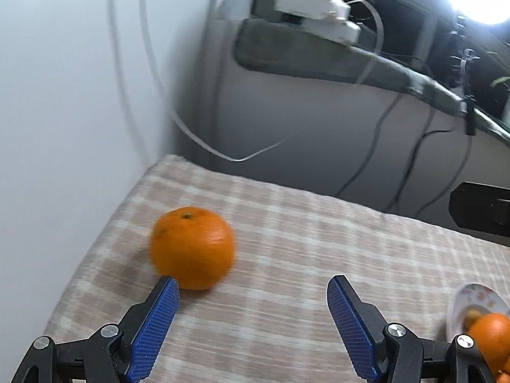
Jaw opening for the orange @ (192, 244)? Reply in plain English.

Maybe 2.7 inches.

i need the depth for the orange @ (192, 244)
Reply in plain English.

It's roughly 7.2 inches from the lens.

